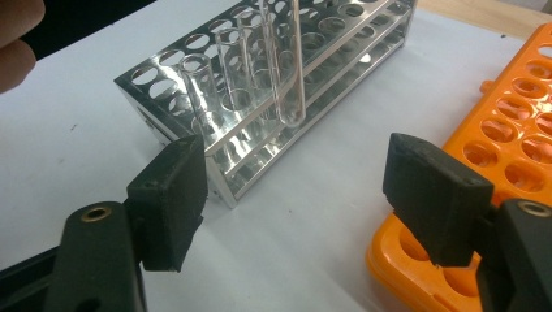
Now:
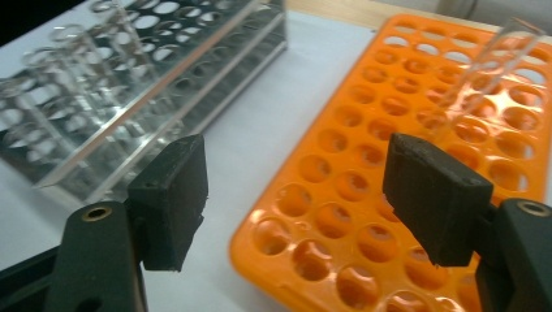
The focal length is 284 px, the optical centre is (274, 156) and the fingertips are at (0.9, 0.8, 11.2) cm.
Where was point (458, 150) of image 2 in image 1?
out of view
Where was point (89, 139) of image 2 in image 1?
[242, 117]
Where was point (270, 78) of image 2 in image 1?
[384, 75]
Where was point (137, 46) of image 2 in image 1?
[283, 30]
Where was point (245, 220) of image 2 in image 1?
[391, 217]
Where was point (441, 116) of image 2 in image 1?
out of view
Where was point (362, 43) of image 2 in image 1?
[488, 48]
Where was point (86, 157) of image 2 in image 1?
[238, 133]
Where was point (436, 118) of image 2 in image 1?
out of view
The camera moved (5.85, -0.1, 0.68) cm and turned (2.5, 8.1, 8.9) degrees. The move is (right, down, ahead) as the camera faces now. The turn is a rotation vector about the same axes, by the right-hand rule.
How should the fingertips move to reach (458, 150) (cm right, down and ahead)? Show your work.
In image 1: out of view, so can't triangulate
Depth ≈ 15.8 cm
Right of the camera ≈ 10.4 cm
Down from the camera ≈ -0.4 cm
From the fingertips = (right, down, depth) − fingertips = (10.4, -0.4, 15.8) − (0.9, 0.8, 11.2) = (9.5, -1.2, 4.6) cm
Would the fingertips close on that exact spot? no
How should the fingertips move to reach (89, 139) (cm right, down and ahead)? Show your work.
In image 1: (242, 117)
Lens distortion: small
With the camera's turn undone = (242, 117) rotated by (-2.5, -8.1, -8.9) degrees = (196, 137)
Shift in x = 196 − 89 = 107 px
Pixels from centre = 196 − 274 = -78 px
Depth = (focal length × move right − pixels from centre × move ahead) ÷ shift = (284 × 5.85 − (-78) × 0.68) ÷ 107 = (1661.4 − (-53.04)) ÷ 107 = 1714.44 ÷ 107 = 16.0 cm
Right of the camera ≈ -10.6 cm
Down from the camera ≈ -1.0 cm
From the fingertips = (right, down, depth) − fingertips = (-10.6, -1.0, 16.0) − (0.9, 0.8, 11.2) = (-11.5, -1.8, 4.8) cm
Would the fingertips close on that exact spot? no
